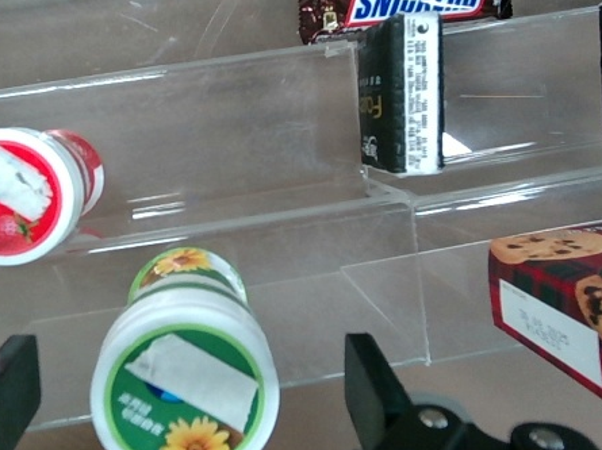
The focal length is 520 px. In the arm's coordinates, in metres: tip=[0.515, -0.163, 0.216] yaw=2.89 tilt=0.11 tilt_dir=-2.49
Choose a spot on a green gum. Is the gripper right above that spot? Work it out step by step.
Green gum: pixel (186, 387)
Spot straight below the gripper: (194, 341)
Offset right in the image ≈ -0.003 m
Offset up in the image ≈ -0.009 m
Image right, in the arm's axes = (cos(yaw), sin(yaw)) = (cos(2.89), sin(2.89)) = (-0.969, 0.249)
Image up, in the arm's axes = (-sin(yaw), cos(yaw)) = (-0.249, -0.969)
Move = offset right * image right + offset up * image up = -0.003 * (-0.969, 0.249) + (-0.009) * (-0.249, -0.969) = (0.005, 0.008) m
New position = tip + move = (0.515, -0.163) + (0.005, 0.008) = (0.520, -0.155) m
Length of the move = sqrt(0.005^2 + 0.008^2) = 0.009 m
Lined up (within 0.02 m)? 0.009 < 0.02, so yes
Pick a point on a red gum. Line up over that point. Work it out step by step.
Red gum: pixel (15, 192)
Spot straight below the gripper: (194, 341)
Offset right in the image ≈ -0.068 m
Offset up in the image ≈ 0.041 m
Image right, in the arm's axes = (cos(yaw), sin(yaw)) = (cos(2.89), sin(2.89)) = (-0.969, 0.249)
Image up, in the arm's axes = (-sin(yaw), cos(yaw)) = (-0.249, -0.969)
Move = offset right * image right + offset up * image up = -0.068 * (-0.969, 0.249) + 0.041 * (-0.249, -0.969) = (0.056, -0.057) m
New position = tip + move = (0.515, -0.163) + (0.056, -0.057) = (0.571, -0.220) m
Length of the move = sqrt(0.056^2 + (-0.057)^2) = 0.080 m
Lined up before moving (within 0.02 m)? 0.080 >= 0.02, so no
